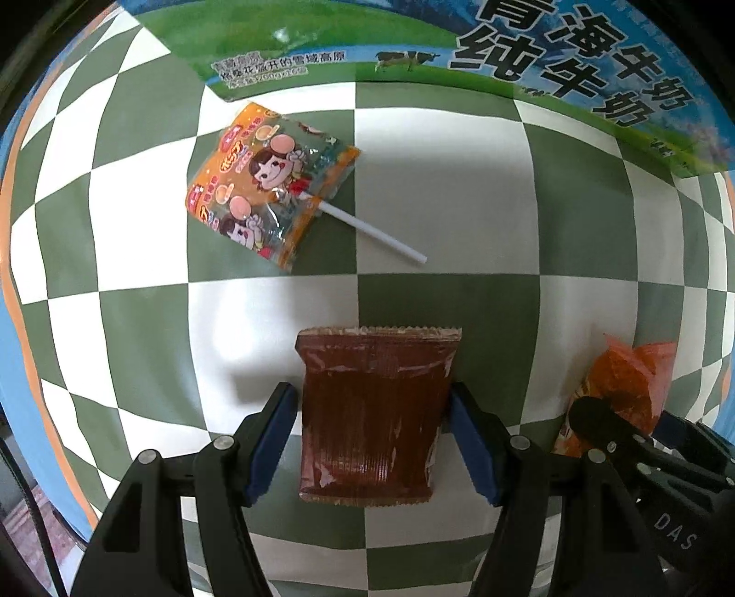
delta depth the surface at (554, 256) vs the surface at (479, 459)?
3.3 centimeters
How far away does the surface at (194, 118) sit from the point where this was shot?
8.6 centimeters
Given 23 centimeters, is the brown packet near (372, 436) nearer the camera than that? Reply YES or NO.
YES
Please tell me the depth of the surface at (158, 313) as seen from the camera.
10.1 centimeters
